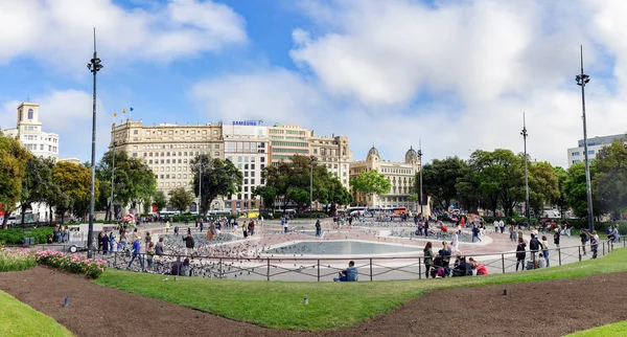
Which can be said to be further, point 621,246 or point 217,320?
point 621,246

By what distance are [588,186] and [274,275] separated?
2329 centimetres

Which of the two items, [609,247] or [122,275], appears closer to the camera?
[122,275]

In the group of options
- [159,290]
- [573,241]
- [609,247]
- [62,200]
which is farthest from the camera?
[62,200]

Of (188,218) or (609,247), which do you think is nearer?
(609,247)

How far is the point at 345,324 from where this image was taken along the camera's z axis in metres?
10.8

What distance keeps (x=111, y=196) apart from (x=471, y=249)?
1874 inches

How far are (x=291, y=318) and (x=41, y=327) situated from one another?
18.3 ft

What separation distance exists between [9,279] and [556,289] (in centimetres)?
1711

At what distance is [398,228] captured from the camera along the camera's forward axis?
52781 millimetres

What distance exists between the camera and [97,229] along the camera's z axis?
35.3m

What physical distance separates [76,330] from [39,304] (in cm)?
249

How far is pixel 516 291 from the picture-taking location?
12805 millimetres

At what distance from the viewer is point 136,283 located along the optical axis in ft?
50.5

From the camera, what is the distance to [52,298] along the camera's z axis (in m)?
12.4

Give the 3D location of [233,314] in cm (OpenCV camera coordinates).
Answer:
(-212, 387, 1163)

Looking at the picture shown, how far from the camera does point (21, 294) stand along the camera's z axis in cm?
1259

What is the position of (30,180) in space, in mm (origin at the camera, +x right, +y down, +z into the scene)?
(-29803, 1267, 46219)

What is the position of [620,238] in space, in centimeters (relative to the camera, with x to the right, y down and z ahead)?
(2464, 558, 3522)

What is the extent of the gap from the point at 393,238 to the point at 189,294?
1118 inches

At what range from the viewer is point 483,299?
12086 mm

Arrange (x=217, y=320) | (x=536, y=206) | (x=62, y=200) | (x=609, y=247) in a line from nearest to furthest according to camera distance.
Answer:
(x=217, y=320) → (x=609, y=247) → (x=62, y=200) → (x=536, y=206)

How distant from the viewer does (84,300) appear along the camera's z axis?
40.7 feet
